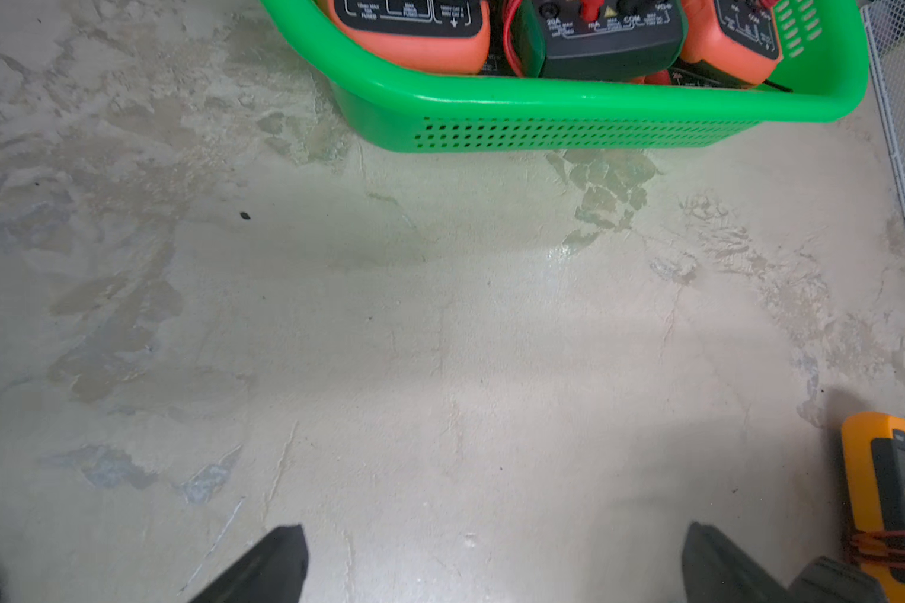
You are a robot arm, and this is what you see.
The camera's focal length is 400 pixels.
The arm's lateral step to align the jaws with the basket at column 561, row 104 is 2.6 cm to the right.
The approach-axis offset between the TCP and the basket at column 561, row 104 is 13.0 cm.
